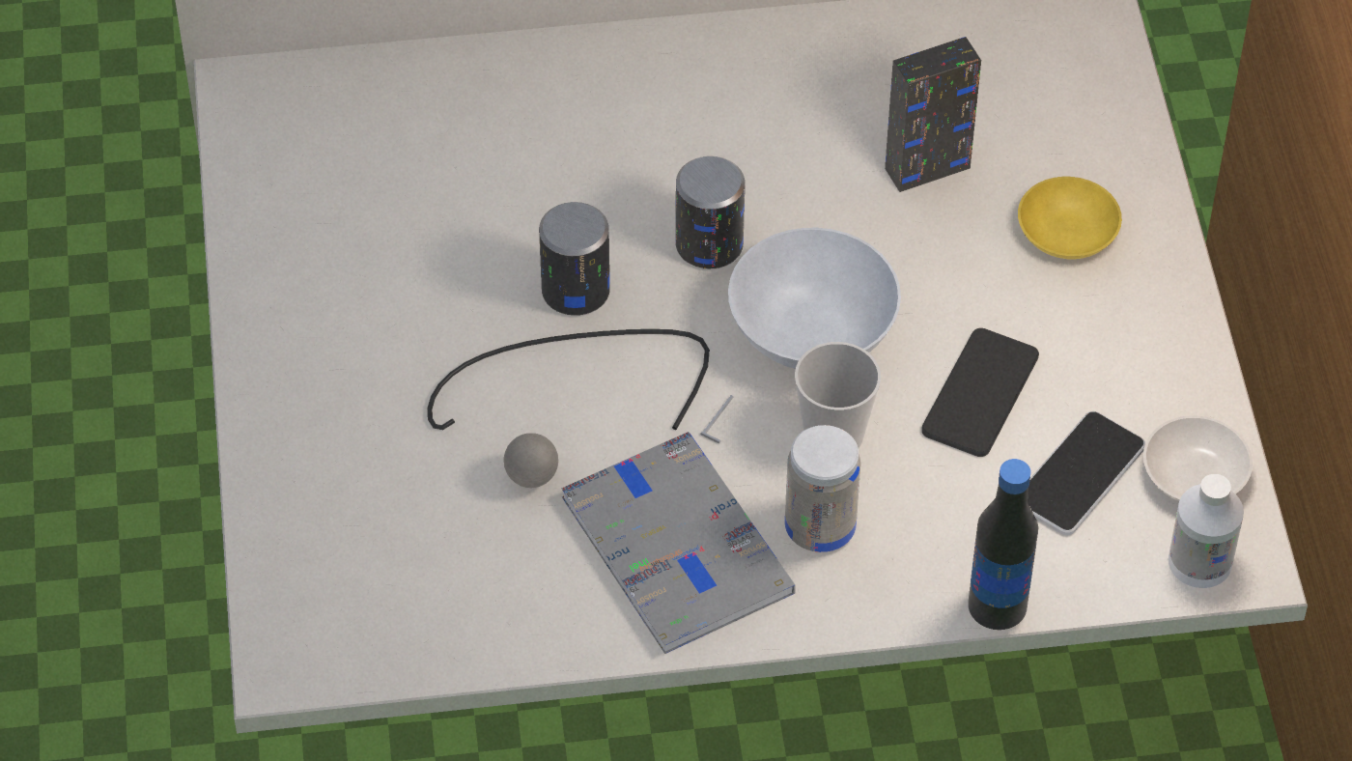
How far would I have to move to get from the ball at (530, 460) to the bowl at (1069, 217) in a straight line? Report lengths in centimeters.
69

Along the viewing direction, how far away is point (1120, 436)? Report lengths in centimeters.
376

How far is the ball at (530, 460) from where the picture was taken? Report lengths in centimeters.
369

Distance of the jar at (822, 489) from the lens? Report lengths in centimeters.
359

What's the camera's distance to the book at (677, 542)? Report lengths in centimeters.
367

